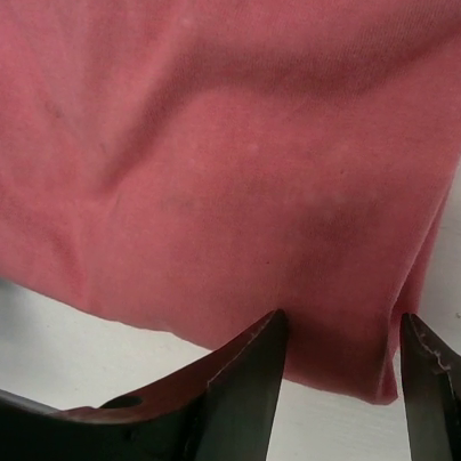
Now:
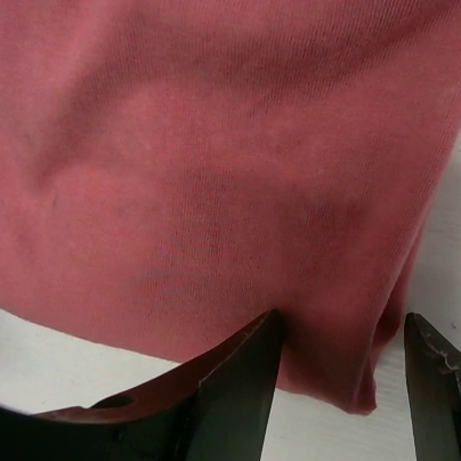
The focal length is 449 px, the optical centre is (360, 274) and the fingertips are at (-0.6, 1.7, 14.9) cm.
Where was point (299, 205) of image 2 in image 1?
[324, 205]
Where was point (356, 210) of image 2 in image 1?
[375, 209]
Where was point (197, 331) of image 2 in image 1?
[227, 317]
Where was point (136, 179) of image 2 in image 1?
[178, 177]
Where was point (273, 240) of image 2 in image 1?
[298, 237]
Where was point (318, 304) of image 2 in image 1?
[336, 298]
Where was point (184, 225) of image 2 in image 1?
[213, 220]
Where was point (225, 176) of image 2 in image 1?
[256, 178]
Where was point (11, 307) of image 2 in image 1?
[66, 296]
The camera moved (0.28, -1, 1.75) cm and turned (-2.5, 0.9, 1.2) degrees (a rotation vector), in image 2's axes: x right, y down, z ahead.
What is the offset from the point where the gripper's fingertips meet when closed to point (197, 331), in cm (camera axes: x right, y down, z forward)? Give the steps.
Same point in image 1: (227, 317)
Lens distortion: small
With the camera's turn undone = (227, 317) rotated by (2.5, -0.9, -1.2) degrees = (220, 300)
Parallax in y = 300 − 331 = -31 px
Pixels from centre = 300 − 274 = 26 px
Depth = (focal length × move down − pixels from centre × move ahead) / parallax = (449 × (-1) − 26 × 1.75) / (-31) = (-449 − 45.5) / (-31) = -494.5 / (-31) = 16.0 cm
Right of the camera = (x − centre x) × depth / focal length = (197 − 360) × 16.0 / 449 = -5.8 cm
Down from the camera = (y − centre y) × depth / focal length = (331 − 274) × 16.0 / 449 = 2.0 cm
Offset = (right, down, depth) − fingertips = (-5.8, 2.0, 16.0) − (-0.6, 1.7, 14.9) = (-5.2, 0.3, 1.1) cm
Is that point where the fingertips would close? no
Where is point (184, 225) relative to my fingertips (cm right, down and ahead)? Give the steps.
Same point in image 1: (213, 220)
Lens distortion: small
With the camera's turn undone = (213, 220) rotated by (2.5, -0.9, -1.2) degrees = (203, 203)
Parallax in y = 203 − 225 = -22 px
Pixels from centre = 203 − 274 = -71 px
Depth = (focal length × move down − pixels from centre × move ahead) / parallax = (449 × (-1) − (-71) × 1.75) / (-22) = (-449 − (-124.25)) / (-22) = -324.75 / (-22) = 14.8 cm
Right of the camera = (x − centre x) × depth / focal length = (184 − 360) × 14.8 / 449 = -5.8 cm
Down from the camera = (y − centre y) × depth / focal length = (225 − 274) × 14.8 / 449 = -1.6 cm
Offset = (right, down, depth) − fingertips = (-5.8, -1.6, 14.8) − (-0.6, 1.7, 14.9) = (-5.2, -3.3, -0.1) cm
Is that point where the fingertips would close? no
